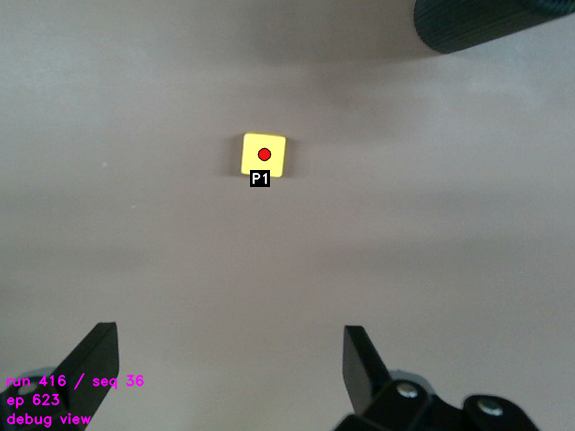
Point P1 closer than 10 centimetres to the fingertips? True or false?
False
